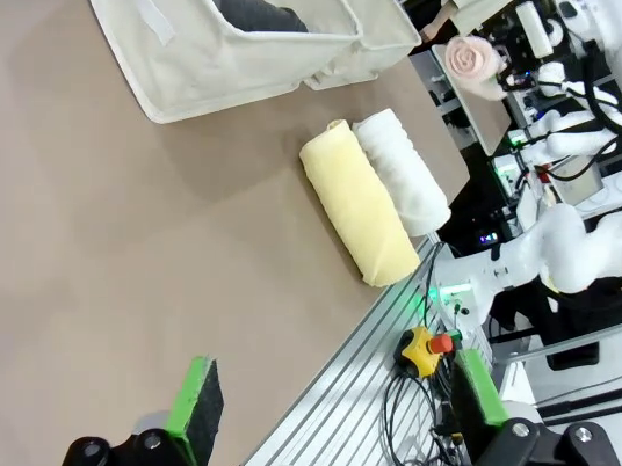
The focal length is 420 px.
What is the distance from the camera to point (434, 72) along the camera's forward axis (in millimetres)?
2217

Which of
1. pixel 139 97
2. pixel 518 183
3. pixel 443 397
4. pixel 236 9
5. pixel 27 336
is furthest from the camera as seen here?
pixel 518 183

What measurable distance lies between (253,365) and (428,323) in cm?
64.1

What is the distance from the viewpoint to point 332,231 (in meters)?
0.553

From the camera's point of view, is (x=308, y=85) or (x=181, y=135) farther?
(x=308, y=85)

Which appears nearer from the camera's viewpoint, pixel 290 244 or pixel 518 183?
pixel 290 244

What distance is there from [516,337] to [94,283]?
2896 millimetres

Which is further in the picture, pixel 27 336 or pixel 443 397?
pixel 443 397

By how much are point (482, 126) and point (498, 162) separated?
19.7 centimetres

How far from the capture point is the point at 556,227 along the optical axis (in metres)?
0.835

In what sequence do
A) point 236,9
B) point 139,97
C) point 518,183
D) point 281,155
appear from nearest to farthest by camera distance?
point 139,97
point 236,9
point 281,155
point 518,183

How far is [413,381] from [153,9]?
2.611ft

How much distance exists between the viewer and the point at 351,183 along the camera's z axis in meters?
0.515

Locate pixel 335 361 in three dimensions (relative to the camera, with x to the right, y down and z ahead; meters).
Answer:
(0.041, 0.215, 0.683)

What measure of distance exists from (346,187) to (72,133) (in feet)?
1.048

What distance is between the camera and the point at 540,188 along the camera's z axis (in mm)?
2378

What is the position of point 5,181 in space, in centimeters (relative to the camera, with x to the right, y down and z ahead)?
(-23.9, -4.2, 26.7)

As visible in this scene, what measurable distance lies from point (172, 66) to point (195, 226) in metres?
0.155

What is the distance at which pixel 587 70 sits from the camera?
1.657ft

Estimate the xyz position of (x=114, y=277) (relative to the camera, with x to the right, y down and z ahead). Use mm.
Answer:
(-160, 35, 317)

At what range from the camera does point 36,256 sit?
0.895ft

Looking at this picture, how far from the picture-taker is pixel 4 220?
259 millimetres

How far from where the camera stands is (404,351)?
79.5 centimetres
